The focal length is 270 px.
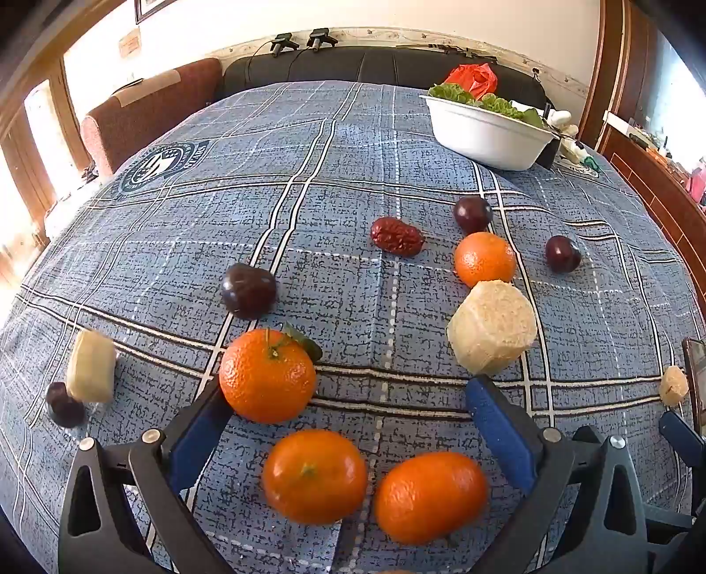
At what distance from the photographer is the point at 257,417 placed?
85 millimetres

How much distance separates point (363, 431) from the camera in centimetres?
10.0

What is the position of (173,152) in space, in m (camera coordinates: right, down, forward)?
(-0.250, -0.202, 0.280)

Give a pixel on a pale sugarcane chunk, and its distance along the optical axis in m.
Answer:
(492, 328), 0.096 m

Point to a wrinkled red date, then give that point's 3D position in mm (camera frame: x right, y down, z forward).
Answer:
(396,236), at (25, -34, 148)

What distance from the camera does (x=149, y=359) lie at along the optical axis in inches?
4.53

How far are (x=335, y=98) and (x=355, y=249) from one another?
40.5 centimetres

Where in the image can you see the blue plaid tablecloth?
[353,168]

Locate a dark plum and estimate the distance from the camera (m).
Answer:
(248,290), 0.124 m

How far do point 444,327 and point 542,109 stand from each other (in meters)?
1.528

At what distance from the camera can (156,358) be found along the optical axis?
11.6cm

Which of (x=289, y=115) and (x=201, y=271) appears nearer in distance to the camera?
(x=201, y=271)

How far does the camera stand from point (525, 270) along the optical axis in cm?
15.2

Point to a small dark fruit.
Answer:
(64, 405)

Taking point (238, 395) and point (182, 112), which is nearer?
point (238, 395)

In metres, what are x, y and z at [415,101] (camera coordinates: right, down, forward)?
(0.111, -0.341, 0.376)

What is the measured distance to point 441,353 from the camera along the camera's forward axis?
0.395 ft

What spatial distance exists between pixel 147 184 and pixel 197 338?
25.5cm

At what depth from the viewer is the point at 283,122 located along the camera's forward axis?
0.310 meters

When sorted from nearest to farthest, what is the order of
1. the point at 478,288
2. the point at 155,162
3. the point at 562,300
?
the point at 478,288 → the point at 562,300 → the point at 155,162

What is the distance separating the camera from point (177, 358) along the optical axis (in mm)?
117

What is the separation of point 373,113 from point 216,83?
1505 mm
